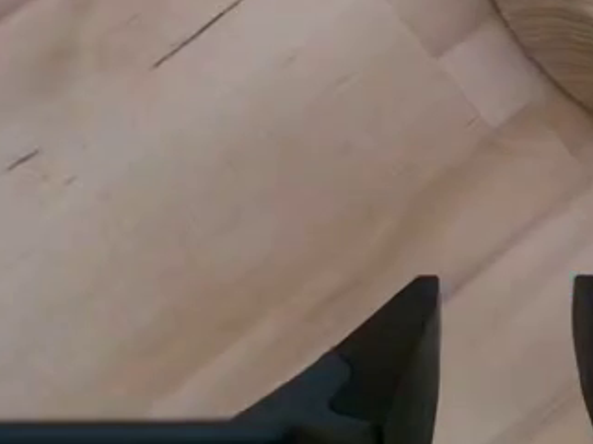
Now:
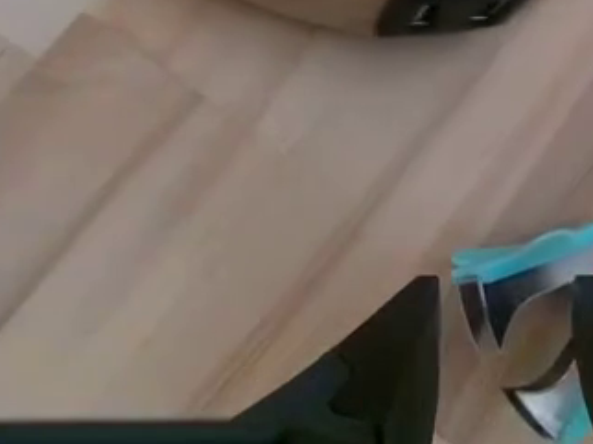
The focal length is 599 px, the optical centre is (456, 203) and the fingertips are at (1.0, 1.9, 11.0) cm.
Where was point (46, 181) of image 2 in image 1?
[480, 219]
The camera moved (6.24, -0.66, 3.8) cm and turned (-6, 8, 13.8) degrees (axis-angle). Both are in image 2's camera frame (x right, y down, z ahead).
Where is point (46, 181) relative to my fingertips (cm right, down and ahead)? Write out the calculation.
Match in image 1: (480, 219)
Lens distortion: small
With the camera's turn undone = (480, 219) rotated by (6, -8, -13.8) degrees = (392, 160)
Shift in x = 392 − 46 = 346 px
Pixels from centre = 392 − 456 = -64 px
Depth = (focal length × move right − pixels from centre × move ahead) ÷ shift = (599 × 6.24 − (-64) × 3.8) ÷ 346 = (3737.76 − (-243.2)) ÷ 346 = 3980.96 ÷ 346 = 11.5 cm
Right of the camera = (x − centre x) × depth ÷ focal length = (46 − 456) × 11.5 ÷ 599 = -7.9 cm
Down from the camera = (y − centre y) × depth ÷ focal length = (181 − 203) × 11.5 ÷ 599 = -0.4 cm
From the fingertips = (right, down, depth) − fingertips = (-7.9, -0.4, 11.5) − (1.0, 1.9, 11.0) = (-8.9, -2.3, 0.5) cm
Between the fingers? no
